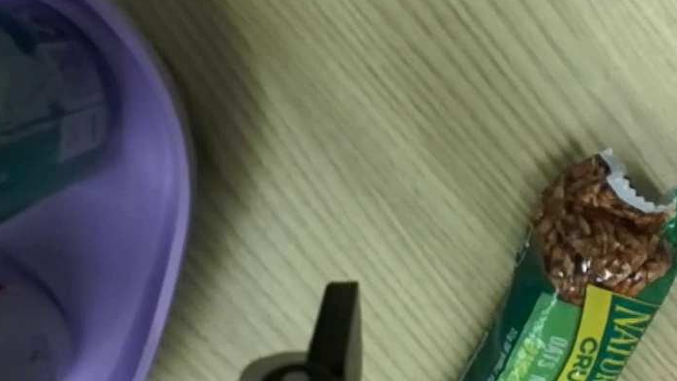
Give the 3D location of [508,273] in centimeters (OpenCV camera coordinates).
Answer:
(5.3, 2.6, 21.5)

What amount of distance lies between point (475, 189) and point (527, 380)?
0.190 feet

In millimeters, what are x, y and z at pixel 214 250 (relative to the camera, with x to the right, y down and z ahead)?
(-39, 19, 229)

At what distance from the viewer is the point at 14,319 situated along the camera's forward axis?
21.2 cm

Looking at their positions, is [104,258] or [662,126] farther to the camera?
[104,258]

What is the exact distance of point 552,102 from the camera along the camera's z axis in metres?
0.199

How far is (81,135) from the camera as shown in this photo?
191 millimetres

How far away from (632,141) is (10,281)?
18.8cm

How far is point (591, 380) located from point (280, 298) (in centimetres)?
9.9

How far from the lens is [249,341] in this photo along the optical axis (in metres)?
0.236

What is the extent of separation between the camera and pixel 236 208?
0.224m

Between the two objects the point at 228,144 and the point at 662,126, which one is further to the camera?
the point at 228,144

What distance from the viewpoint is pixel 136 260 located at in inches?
9.03

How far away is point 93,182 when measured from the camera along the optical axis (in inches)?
8.69

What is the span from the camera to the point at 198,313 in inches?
9.29

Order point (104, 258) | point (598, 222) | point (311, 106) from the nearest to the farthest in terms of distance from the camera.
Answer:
point (598, 222), point (311, 106), point (104, 258)

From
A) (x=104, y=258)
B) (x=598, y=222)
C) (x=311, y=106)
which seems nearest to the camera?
(x=598, y=222)

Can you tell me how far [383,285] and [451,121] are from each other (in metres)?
0.056

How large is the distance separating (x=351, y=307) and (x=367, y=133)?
0.258 ft

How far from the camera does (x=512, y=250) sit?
0.213 meters

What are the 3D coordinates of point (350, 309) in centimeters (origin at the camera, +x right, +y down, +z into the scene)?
(0.3, 2.4, 14.1)

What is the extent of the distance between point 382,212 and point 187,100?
0.066 meters
